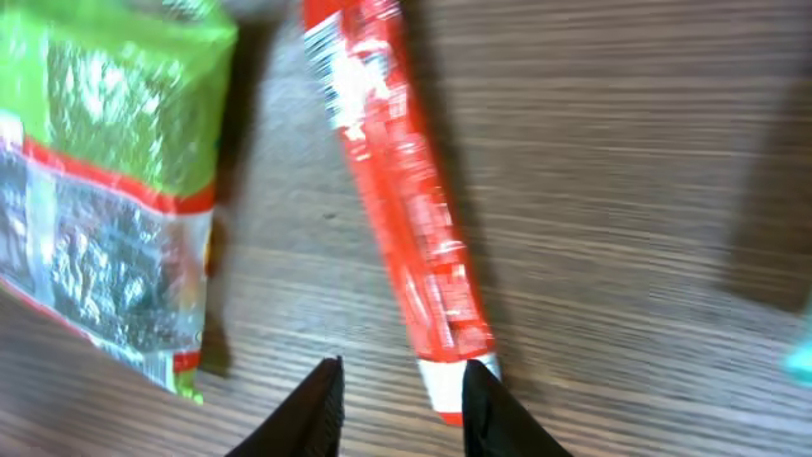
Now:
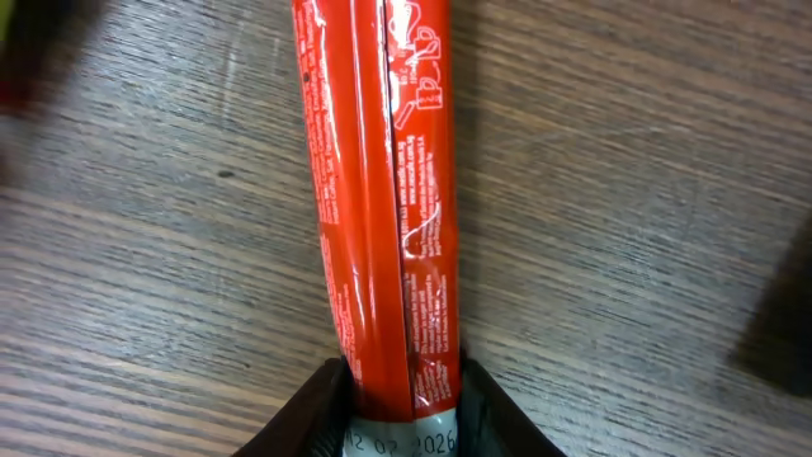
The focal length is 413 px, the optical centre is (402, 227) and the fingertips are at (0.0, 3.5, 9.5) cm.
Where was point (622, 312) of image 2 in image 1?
[606, 264]
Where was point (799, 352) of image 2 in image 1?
[780, 275]
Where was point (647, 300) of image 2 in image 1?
[623, 251]
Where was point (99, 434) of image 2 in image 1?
[295, 375]
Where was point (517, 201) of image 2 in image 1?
[504, 199]
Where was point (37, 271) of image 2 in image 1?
[250, 286]
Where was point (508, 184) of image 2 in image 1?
[494, 189]
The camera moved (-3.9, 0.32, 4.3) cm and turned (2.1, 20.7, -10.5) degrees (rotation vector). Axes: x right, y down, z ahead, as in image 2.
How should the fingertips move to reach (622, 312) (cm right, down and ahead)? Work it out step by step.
In image 1: (606, 264)
Lens distortion: small
With the camera's turn undone = (606, 264) rotated by (-2.1, -20.7, 10.5) degrees = (433, 295)
Disparity in x = 433 - 622 = -189 px
Pixels from centre = 433 - 402 = 31 px
Depth = (focal length * move right - pixels from centre * move ahead) / disparity = (413 * (-3.9) - 31 * 4.3) / (-189) = (-1610.7 - 133.3) / (-189) = -1744 / (-189) = 9.2 cm
Right of the camera = (x - centre x) * depth / focal length = (622 - 402) * 9.2 / 413 = 4.9 cm
Down from the camera = (y - centre y) * depth / focal length = (312 - 227) * 9.2 / 413 = 1.9 cm
From the fingertips = (right, down, depth) - fingertips = (4.9, 1.9, 9.2) - (0.0, 3.5, 9.5) = (4.9, -1.6, -0.3) cm
Between the fingers? maybe
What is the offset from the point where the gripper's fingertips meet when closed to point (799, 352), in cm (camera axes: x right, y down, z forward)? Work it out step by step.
In image 1: (780, 275)
Lens distortion: small
With the camera's turn undone = (780, 275) rotated by (-2.1, -20.7, 10.5) degrees = (557, 322)
Disparity in x = 557 - 799 = -242 px
Pixels from centre = 557 - 402 = 155 px
Depth = (focal length * move right - pixels from centre * move ahead) / disparity = (413 * (-3.9) - 155 * 4.3) / (-242) = (-1610.7 - 666.5) / (-242) = -2277.2 / (-242) = 9.4 cm
Right of the camera: about 9.2 cm
Down from the camera: about 2.9 cm
From the fingertips = (right, down, depth) - fingertips = (9.2, 2.9, 9.4) - (0.0, 3.5, 9.5) = (9.2, -0.6, -0.1) cm
Between the fingers? no
